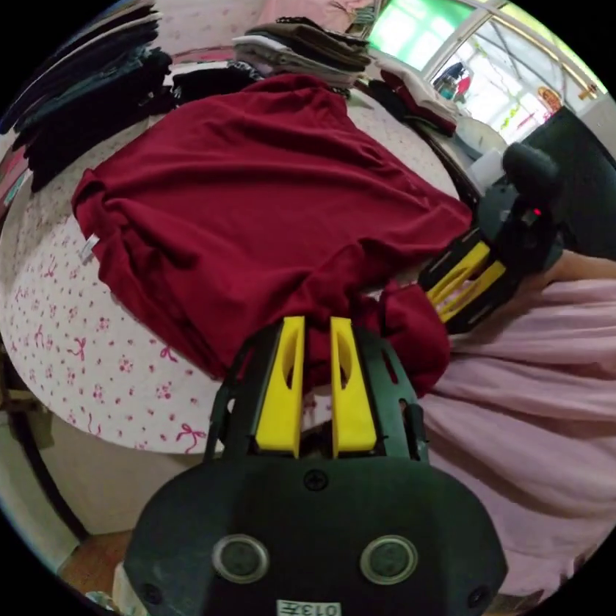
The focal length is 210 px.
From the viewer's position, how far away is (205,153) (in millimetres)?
217

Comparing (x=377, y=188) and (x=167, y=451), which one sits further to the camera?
(x=377, y=188)

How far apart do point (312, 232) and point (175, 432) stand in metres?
0.235

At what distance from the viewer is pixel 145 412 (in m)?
0.128

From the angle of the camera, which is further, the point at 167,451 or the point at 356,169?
the point at 356,169

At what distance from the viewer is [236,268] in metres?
0.182

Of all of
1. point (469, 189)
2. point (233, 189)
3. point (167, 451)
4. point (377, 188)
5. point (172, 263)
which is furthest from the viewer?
point (469, 189)

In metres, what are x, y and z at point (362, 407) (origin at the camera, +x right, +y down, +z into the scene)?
(0.020, 0.036, 0.068)

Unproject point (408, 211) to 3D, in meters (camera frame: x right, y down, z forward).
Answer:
(0.153, -0.152, 0.277)

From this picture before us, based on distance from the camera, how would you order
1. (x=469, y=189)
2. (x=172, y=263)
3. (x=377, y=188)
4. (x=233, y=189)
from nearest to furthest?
(x=172, y=263) < (x=233, y=189) < (x=377, y=188) < (x=469, y=189)

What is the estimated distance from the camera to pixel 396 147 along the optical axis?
1.251 feet

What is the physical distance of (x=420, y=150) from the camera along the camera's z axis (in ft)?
1.410

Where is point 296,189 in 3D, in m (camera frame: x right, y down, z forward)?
(-0.015, -0.147, 0.234)

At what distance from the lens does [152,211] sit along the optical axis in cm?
16.9

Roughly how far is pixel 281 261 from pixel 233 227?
0.062 metres

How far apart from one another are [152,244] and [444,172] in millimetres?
673

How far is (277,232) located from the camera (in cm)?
20.8

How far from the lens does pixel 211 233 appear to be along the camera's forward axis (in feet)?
0.615

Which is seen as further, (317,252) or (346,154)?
(346,154)

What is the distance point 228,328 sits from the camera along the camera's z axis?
0.159 metres

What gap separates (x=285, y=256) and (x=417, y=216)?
0.732 ft

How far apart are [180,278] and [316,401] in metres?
0.162

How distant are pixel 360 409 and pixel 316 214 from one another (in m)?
0.218
